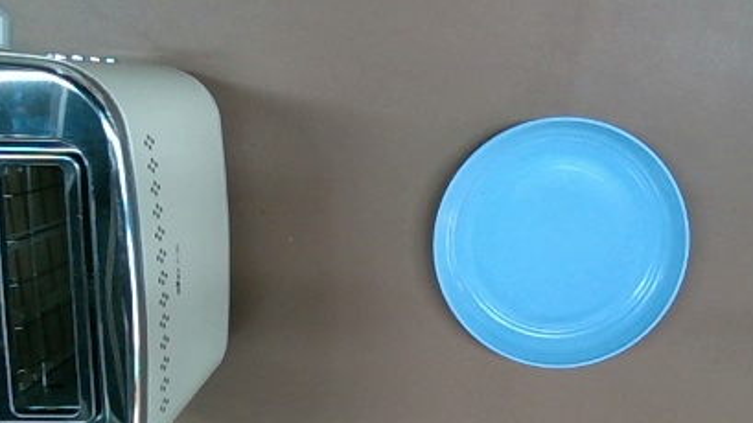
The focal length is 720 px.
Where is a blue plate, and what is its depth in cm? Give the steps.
Position in the image: (564, 216)
Opposite edges: (433, 242), (689, 242)
Span in pixels = 689 - 433 = 256 px
Physical span ≈ 19.9 cm
Distance from the camera = focal length × physical span / span in pixels = 720 × 19.9 / 256 = 56.0 cm
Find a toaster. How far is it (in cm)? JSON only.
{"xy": [85, 160], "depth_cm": 36.6}
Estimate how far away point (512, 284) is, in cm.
56.9
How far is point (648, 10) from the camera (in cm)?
54.8
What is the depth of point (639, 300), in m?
0.570
